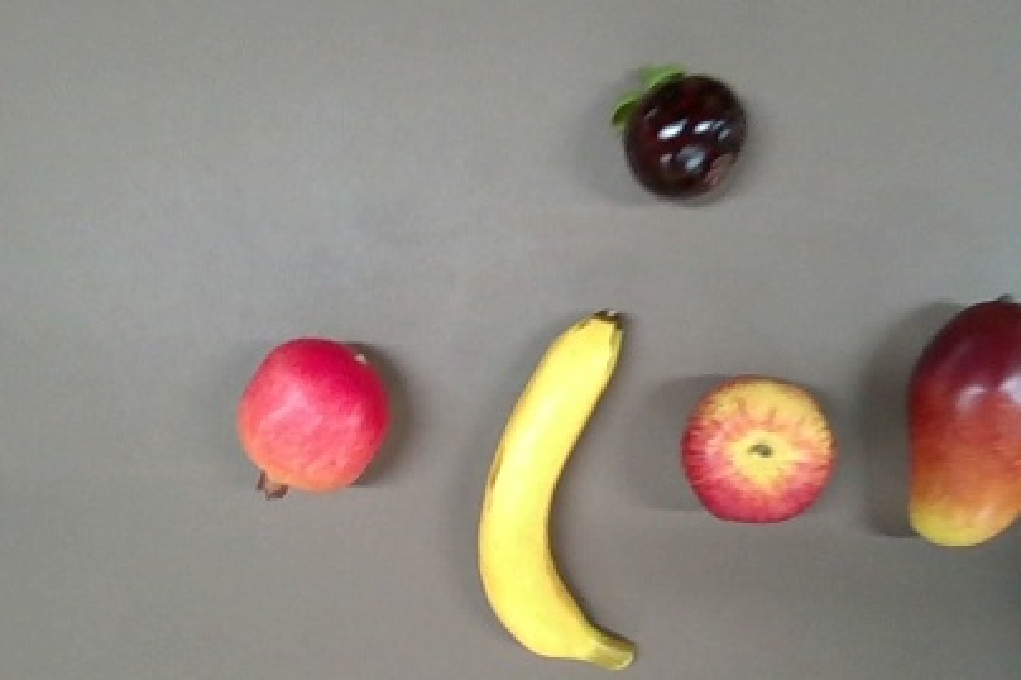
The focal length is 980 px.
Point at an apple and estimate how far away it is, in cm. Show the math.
Pixel: (756, 443)
Edge pixels: (683, 449), (835, 449)
Span in the image = 835 - 683 = 152 px
True span ~ 7.1 cm
Depth = focal length * true span / span in the image = 980 * 7.1 / 152 = 45.8 cm
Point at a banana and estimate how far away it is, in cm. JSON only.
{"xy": [531, 600], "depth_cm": 51.4}
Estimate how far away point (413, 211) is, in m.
0.532
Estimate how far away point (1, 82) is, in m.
0.550
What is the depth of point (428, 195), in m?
0.530
